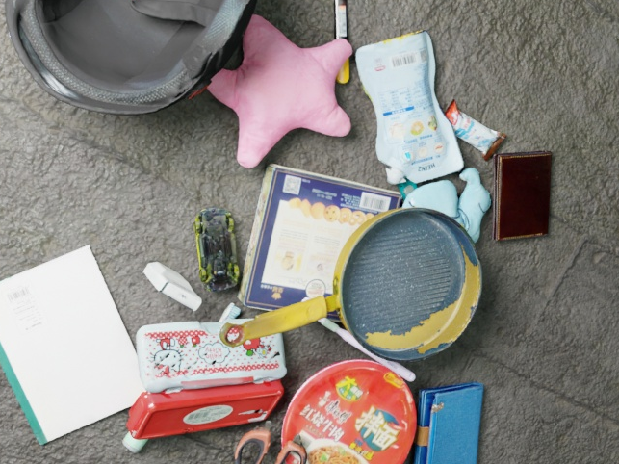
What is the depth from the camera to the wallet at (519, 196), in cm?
123.9
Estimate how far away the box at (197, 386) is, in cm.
108.9
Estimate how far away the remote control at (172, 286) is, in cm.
103.9
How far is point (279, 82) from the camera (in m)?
1.030
